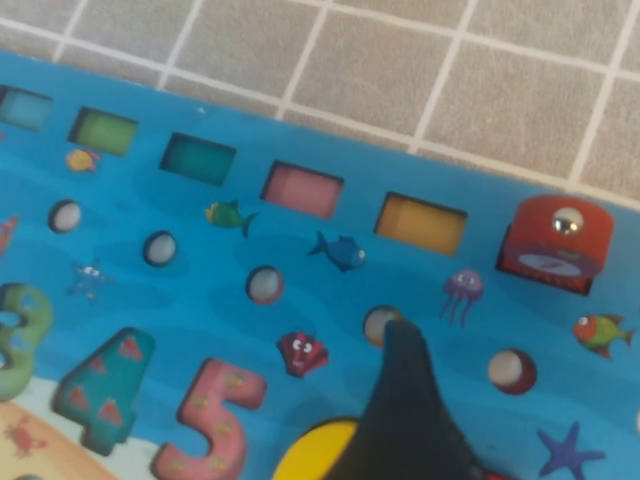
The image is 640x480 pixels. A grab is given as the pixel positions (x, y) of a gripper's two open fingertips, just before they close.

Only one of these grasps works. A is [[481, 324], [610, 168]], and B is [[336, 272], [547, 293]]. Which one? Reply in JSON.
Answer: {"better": "A", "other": "finger_hits_object"}

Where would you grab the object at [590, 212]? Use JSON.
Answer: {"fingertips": [[531, 313], [565, 184]]}

